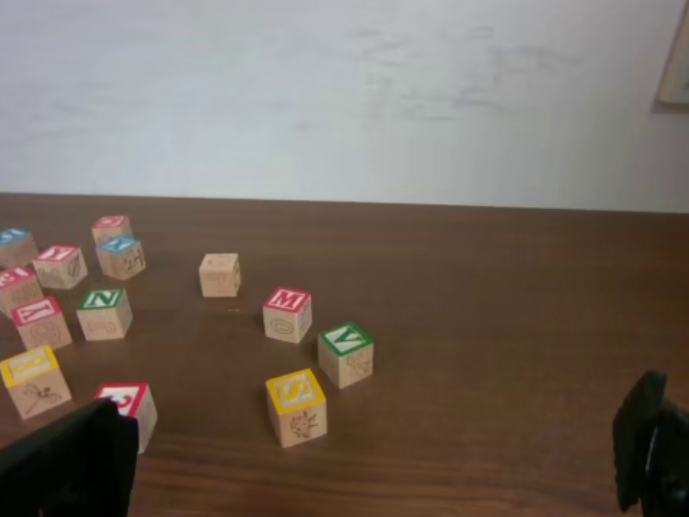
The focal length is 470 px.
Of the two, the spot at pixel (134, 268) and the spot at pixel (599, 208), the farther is the spot at pixel (599, 208).
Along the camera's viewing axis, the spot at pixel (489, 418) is 31.1 cm out.
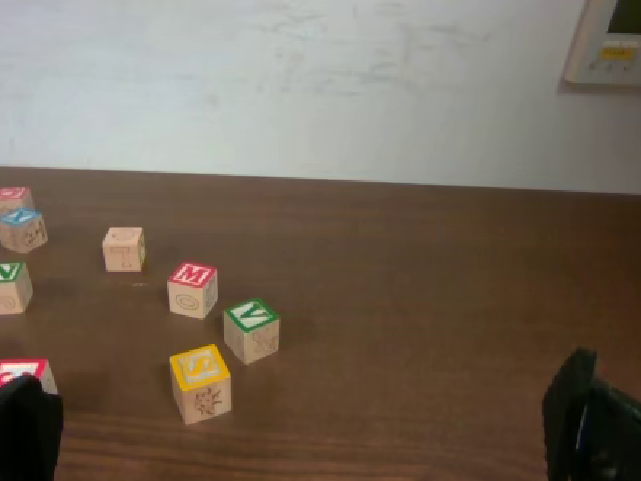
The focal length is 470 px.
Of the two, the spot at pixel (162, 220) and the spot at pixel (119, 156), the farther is the spot at pixel (119, 156).
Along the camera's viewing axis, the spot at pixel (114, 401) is 29.2 cm out.
